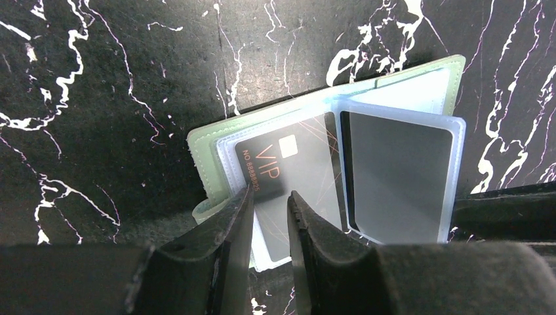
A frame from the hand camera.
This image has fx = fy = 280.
- Please compare the surface at x=320, y=85 and the surface at x=155, y=31 and say which is nearer to the camera.
- It looks like the surface at x=155, y=31 is nearer.
- If you stretched a string from the dark card marked VIP at x=275, y=164 straight to the surface at x=471, y=152, how long would it be? I need it in inches.
- My estimate is 6.7 inches.
- Measure the surface at x=155, y=31 to the surface at x=320, y=85, straight line. I need it in inches.
- ~3.2 inches
